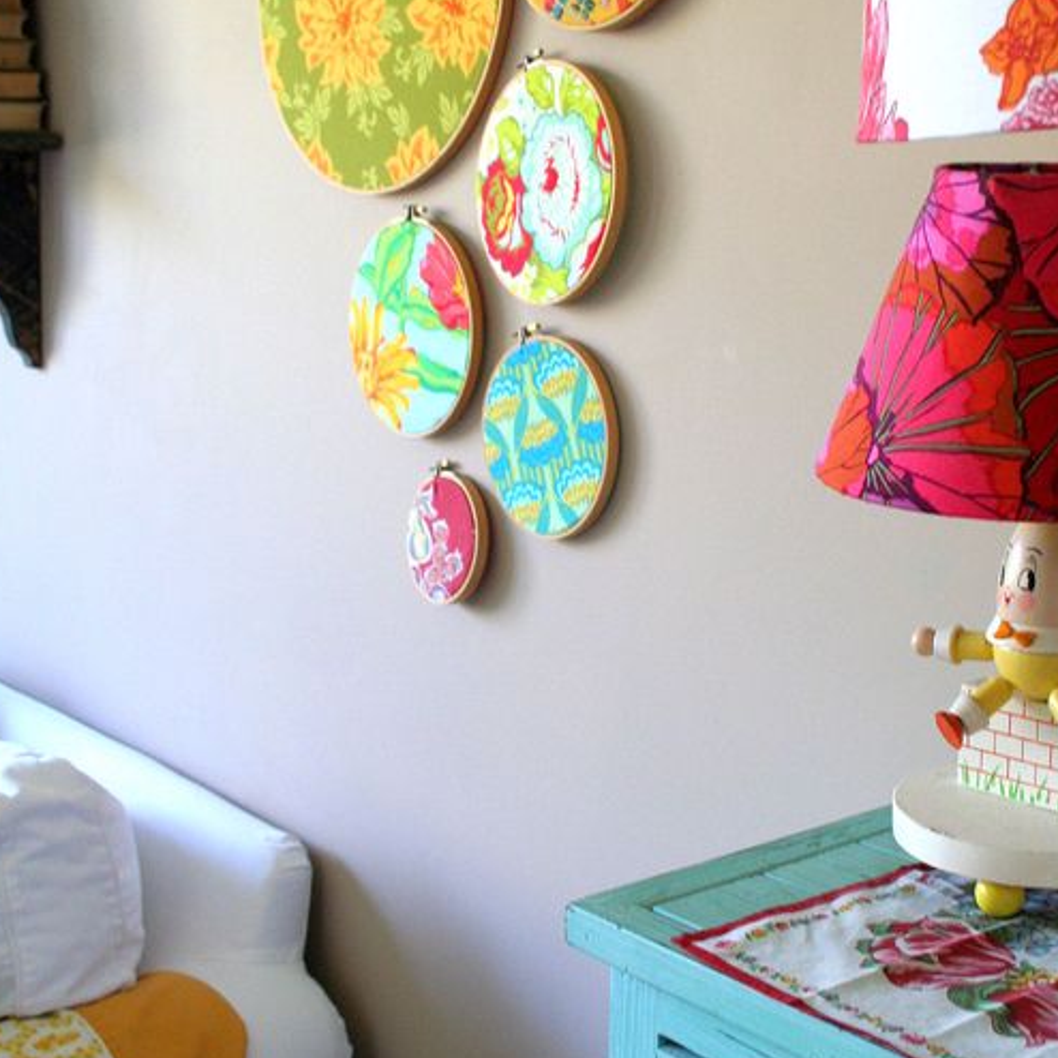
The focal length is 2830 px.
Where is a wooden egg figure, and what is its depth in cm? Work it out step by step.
Position in the image: (1039, 739)
Edge pixels: (1014, 915), (1050, 525)
Apparent size = sqrt((1050 - 1014)^2 + (915 - 525)^2) = 392 px
Actual size: about 18.5 cm
Distance = focal length * actual size / apparent size = 2830 * 18.5 / 392 = 133.6 cm
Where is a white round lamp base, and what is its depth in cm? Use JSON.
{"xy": [1031, 838], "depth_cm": 131.9}
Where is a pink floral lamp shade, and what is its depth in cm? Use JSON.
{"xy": [1044, 360], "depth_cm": 126.0}
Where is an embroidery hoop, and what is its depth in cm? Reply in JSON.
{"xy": [500, 18], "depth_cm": 185.7}
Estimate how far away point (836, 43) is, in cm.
162.3
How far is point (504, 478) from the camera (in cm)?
190.4
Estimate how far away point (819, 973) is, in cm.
128.4
